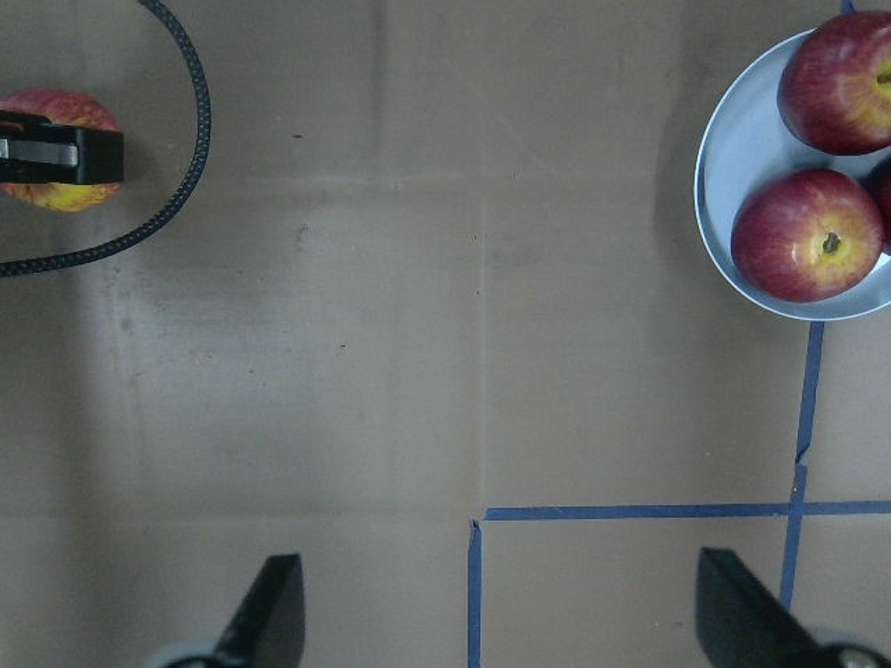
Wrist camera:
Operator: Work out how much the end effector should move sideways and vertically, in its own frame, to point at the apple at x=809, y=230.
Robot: The gripper should go 18.9 cm to the right and 9.8 cm up.
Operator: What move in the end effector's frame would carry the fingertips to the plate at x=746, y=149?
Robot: Using the gripper's own axes, the move from the fingertips to the plate at x=746, y=149 is 17.9 cm to the right, 15.3 cm up and 26.8 cm forward.
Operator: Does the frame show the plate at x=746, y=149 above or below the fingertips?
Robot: The plate at x=746, y=149 appears above the fingertips in the frame.
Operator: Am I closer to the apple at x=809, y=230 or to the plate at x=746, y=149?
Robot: That would be the apple.
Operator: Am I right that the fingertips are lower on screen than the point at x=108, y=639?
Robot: No.
